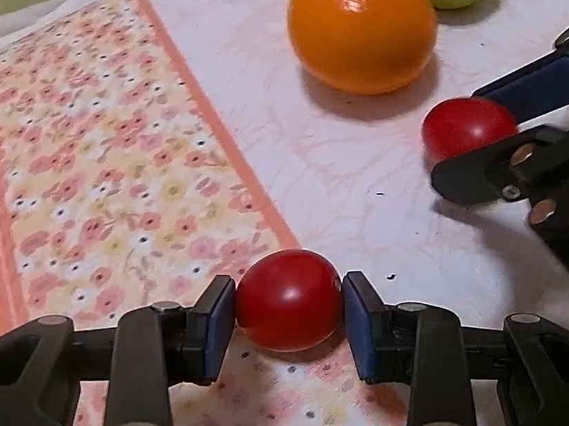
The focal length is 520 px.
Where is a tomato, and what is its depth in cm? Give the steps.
Position in the image: (289, 299)
Opposite edges: (289, 249), (289, 354)
Size in the image = 354 - 249 = 105 px
Actual size ≈ 3.1 cm
Depth = focal length × actual size / size in the image = 520 × 3.1 / 105 = 15.4 cm
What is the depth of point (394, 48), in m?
0.19
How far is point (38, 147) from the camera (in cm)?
23.4
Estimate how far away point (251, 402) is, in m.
0.15
